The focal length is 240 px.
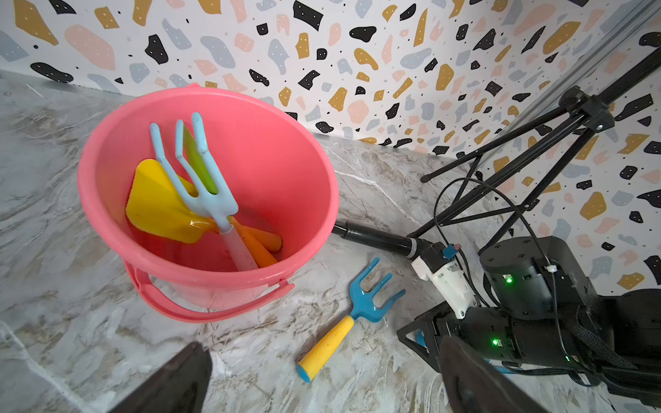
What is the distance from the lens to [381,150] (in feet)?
2.101

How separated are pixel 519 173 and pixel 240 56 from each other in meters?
0.806

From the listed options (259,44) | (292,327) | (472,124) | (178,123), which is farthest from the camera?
(472,124)

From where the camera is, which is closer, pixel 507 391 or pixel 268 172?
pixel 507 391

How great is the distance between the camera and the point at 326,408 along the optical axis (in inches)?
11.55

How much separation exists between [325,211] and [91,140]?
19.4cm

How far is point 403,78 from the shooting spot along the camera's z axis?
1.789 ft

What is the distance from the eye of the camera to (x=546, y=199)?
674mm

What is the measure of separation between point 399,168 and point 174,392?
0.622 m

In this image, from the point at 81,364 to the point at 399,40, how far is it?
2.131 feet

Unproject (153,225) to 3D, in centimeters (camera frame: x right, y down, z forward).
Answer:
(-17.4, 1.8, 22.9)

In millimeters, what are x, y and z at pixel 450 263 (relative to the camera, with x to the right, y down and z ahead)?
(165, 74, 329)

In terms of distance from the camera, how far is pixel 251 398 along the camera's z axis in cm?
27.0

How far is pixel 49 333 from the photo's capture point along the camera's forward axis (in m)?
0.235

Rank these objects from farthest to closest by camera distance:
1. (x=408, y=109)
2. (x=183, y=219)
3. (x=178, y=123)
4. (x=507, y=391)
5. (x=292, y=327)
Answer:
1. (x=408, y=109)
2. (x=292, y=327)
3. (x=183, y=219)
4. (x=178, y=123)
5. (x=507, y=391)

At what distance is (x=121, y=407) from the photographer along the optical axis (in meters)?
0.060

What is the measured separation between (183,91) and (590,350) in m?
0.445

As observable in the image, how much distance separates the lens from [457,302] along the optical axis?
0.309 m

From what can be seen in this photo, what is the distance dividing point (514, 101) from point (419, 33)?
380mm

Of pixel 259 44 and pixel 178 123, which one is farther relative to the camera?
pixel 259 44

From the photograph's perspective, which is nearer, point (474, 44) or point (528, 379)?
point (528, 379)

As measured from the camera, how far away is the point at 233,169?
13.08 inches

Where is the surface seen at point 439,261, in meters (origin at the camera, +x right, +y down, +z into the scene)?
(0.150, 0.071, 0.329)
